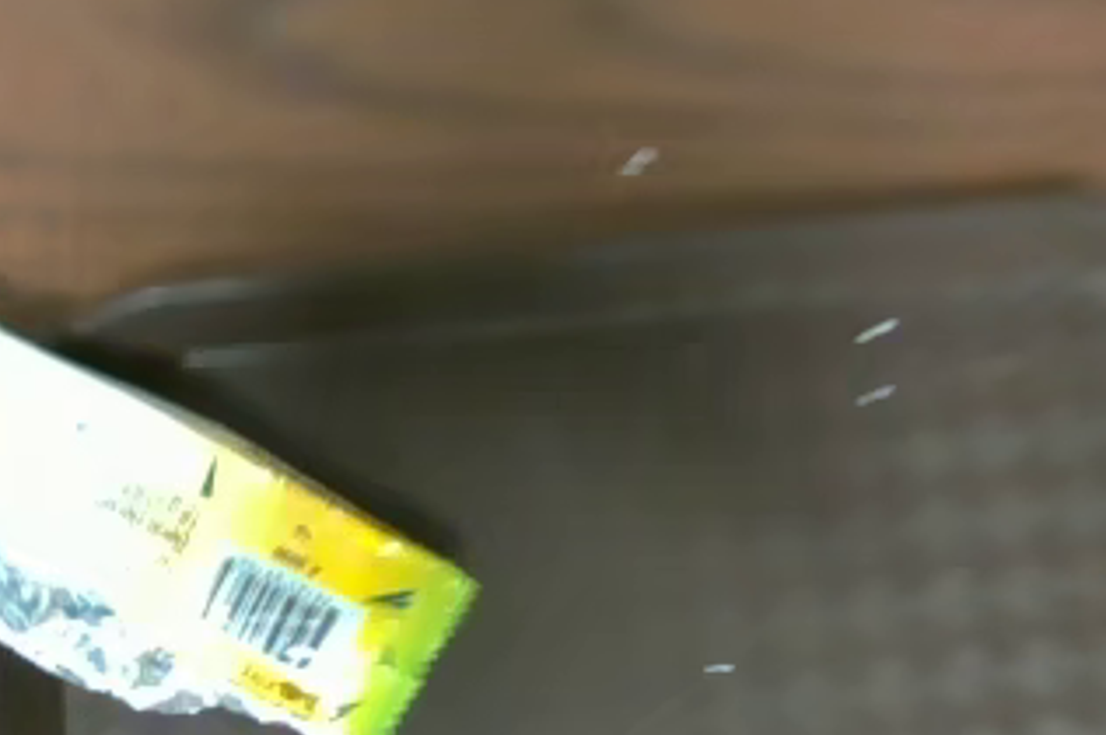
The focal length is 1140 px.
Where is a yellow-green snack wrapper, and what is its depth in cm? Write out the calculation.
Pixel: (148, 558)
Opposite edges: (71, 681), (208, 425)
Size in pixels = sqrt((208 - 71)**2 + (681 - 425)**2) = 290 px
Physical size ~ 5.8 cm
Distance from the camera = focal length * physical size / size in pixels = 1140 * 5.8 / 290 = 22.8 cm
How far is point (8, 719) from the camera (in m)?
0.241
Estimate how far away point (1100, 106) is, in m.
0.287
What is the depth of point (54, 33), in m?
0.275
